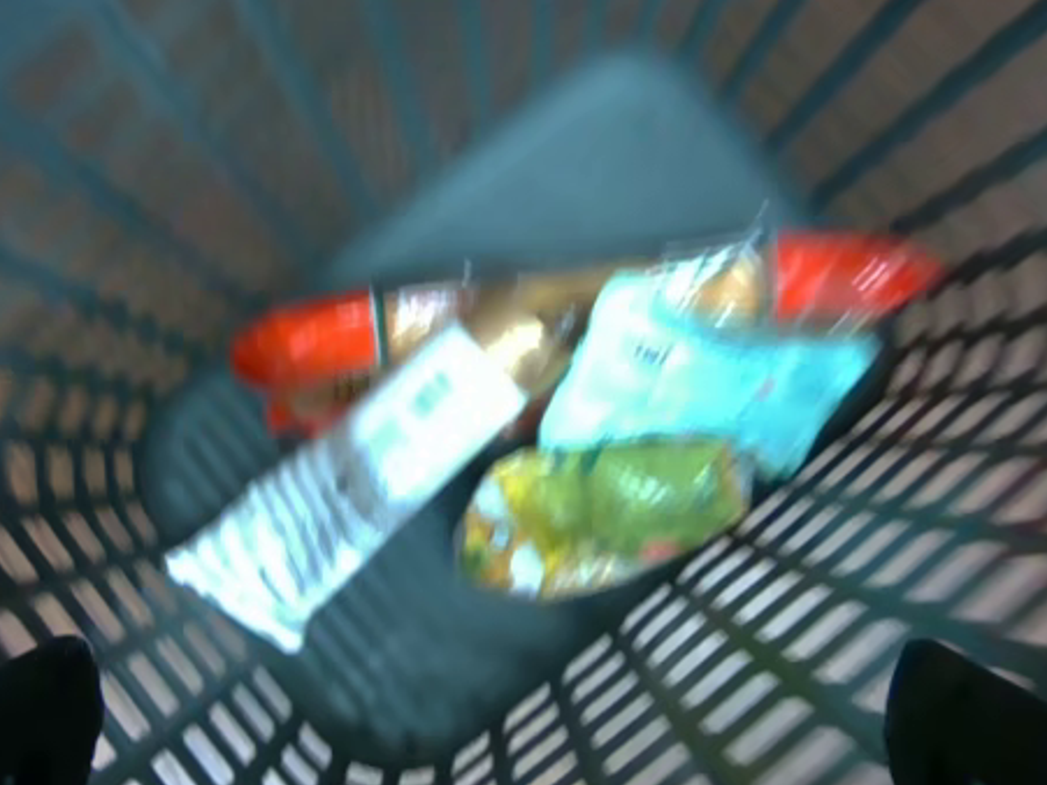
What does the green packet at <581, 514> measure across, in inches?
2.5 inches
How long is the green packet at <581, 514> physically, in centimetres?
13.3 centimetres
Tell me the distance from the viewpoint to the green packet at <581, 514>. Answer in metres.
0.346 metres
